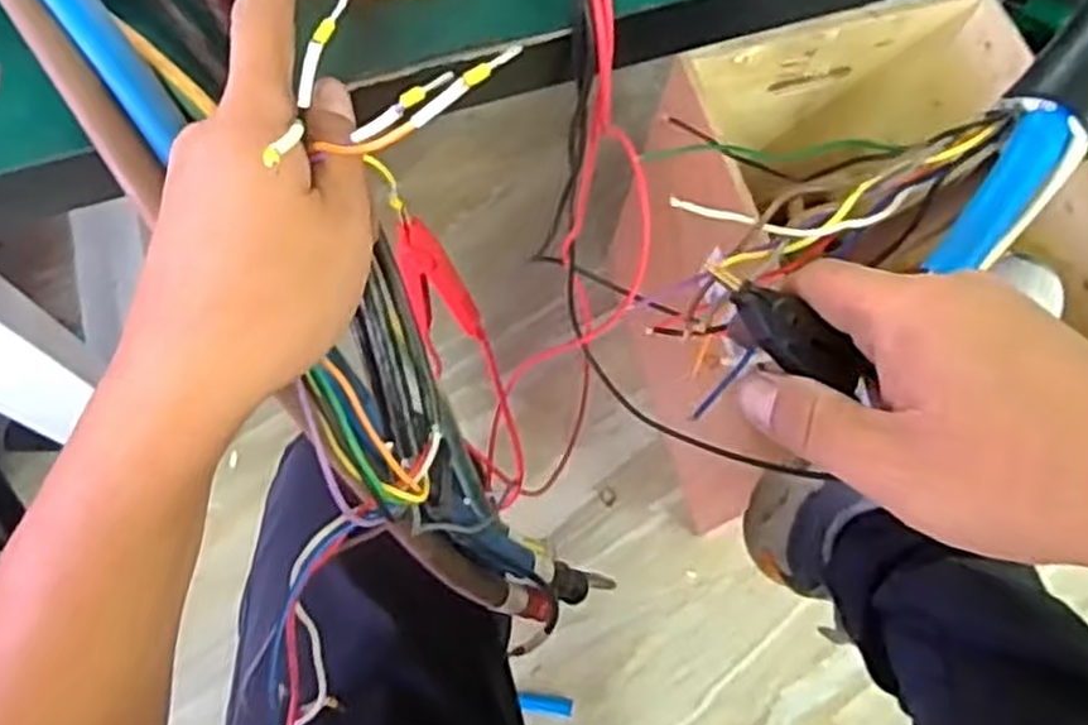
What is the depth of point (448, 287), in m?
0.403
